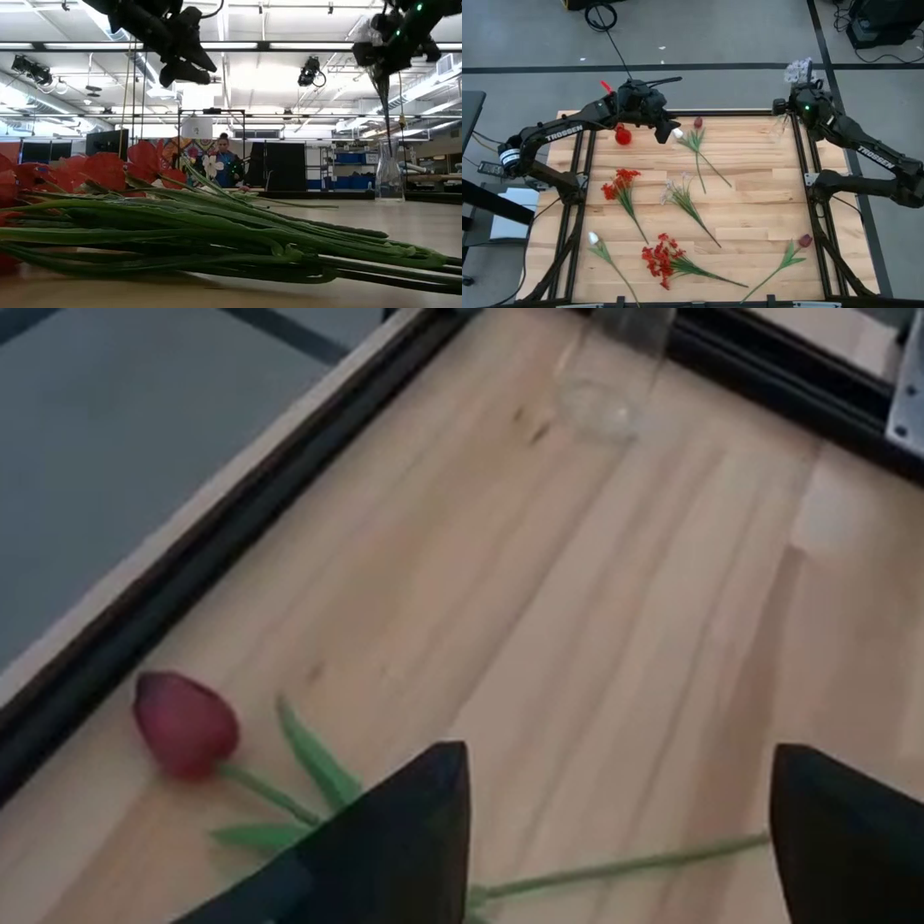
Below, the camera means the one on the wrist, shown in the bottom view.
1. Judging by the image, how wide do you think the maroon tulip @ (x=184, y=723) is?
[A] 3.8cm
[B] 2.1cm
A
